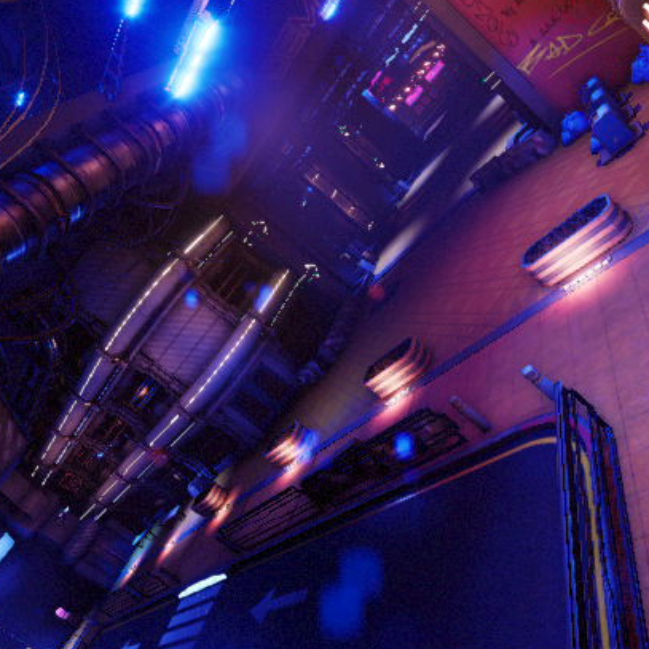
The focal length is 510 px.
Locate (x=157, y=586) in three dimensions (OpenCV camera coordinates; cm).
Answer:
(-821, 1281, 2336)

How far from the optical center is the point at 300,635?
11.5 metres

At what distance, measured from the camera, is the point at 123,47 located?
14.8 meters

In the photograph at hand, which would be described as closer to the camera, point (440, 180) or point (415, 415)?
point (415, 415)

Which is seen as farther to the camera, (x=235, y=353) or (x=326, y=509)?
(x=235, y=353)

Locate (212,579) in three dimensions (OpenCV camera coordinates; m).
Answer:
(-4.21, 9.58, 18.09)

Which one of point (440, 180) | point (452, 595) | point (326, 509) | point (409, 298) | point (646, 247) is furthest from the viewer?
point (440, 180)

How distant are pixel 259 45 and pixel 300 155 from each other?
7541 mm

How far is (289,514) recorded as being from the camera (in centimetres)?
1642

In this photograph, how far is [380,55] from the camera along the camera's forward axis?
85.0 ft

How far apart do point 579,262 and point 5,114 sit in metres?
33.3

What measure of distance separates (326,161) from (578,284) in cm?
2985

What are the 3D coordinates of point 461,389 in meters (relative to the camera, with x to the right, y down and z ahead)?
(3.39, 1.71, 13.11)

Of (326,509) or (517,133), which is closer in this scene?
(326,509)

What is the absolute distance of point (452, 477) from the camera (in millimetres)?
11176

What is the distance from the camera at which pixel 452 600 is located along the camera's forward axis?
28.5ft

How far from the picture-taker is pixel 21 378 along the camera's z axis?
22.7m

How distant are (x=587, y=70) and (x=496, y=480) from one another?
1542 cm

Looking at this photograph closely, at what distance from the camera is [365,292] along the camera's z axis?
29124 millimetres

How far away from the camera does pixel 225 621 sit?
15138 millimetres

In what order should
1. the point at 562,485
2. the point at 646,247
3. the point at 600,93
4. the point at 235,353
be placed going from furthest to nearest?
the point at 235,353, the point at 600,93, the point at 646,247, the point at 562,485

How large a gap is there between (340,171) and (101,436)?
25630 mm

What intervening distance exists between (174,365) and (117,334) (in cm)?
314
